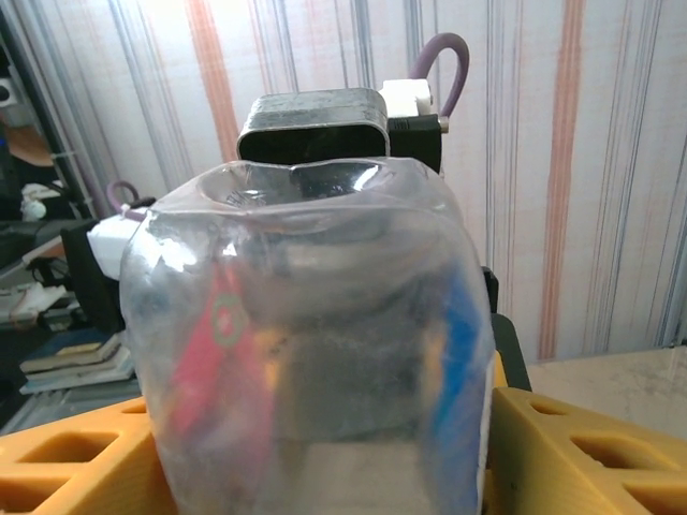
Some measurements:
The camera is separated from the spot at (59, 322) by 114.7 cm.
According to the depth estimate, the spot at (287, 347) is 6.6 cm from the camera.
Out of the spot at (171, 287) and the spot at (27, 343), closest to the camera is the spot at (171, 287).
